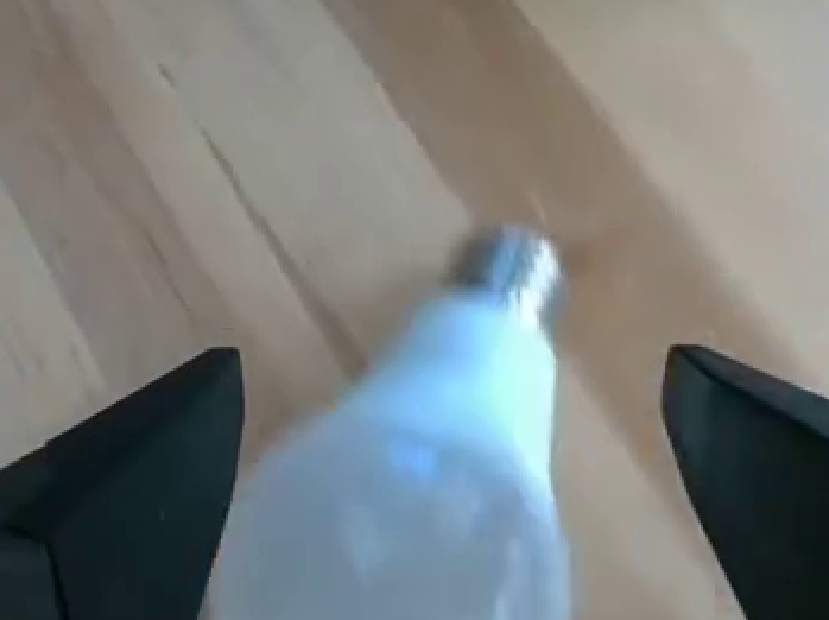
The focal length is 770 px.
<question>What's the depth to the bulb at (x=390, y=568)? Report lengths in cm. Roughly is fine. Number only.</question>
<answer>10</answer>
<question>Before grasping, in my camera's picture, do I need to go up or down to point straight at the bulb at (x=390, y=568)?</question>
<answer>down</answer>
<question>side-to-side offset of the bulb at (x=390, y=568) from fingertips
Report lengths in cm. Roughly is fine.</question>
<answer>left by 1</answer>
